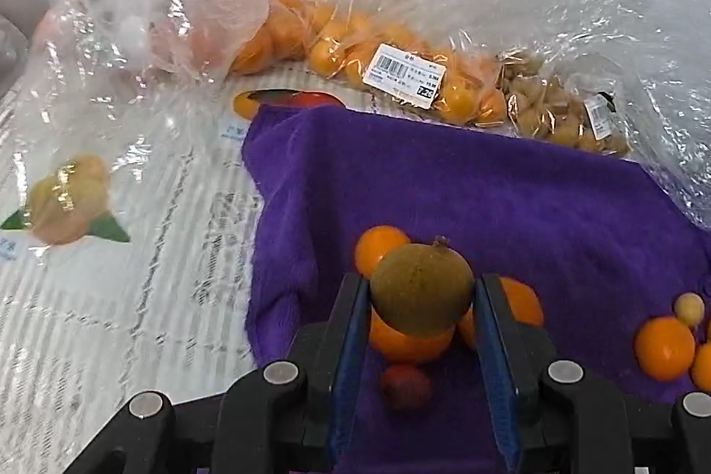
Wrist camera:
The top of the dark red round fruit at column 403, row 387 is 0.9 inches above the table.
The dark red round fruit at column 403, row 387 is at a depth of 7.0 inches.
